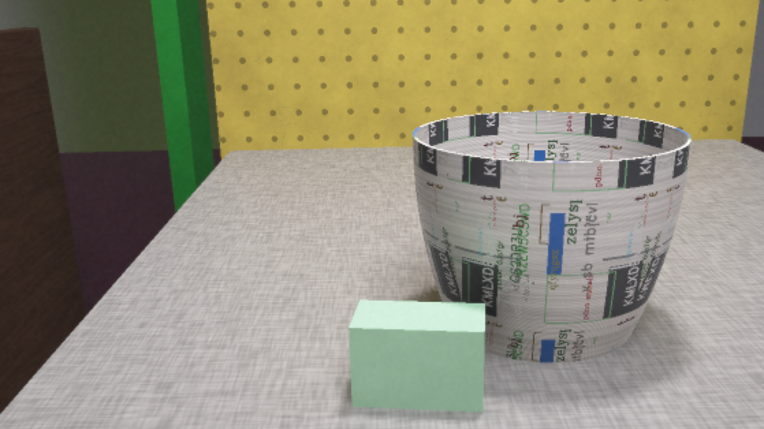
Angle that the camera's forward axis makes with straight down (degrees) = 73 deg
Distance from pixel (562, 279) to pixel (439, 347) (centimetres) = 7.0 centimeters
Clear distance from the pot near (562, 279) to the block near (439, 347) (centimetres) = 1.2 centimeters
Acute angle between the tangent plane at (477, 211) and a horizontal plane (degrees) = 86 deg
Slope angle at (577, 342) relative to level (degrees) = 70 deg
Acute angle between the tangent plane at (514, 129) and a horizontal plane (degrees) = 89 deg
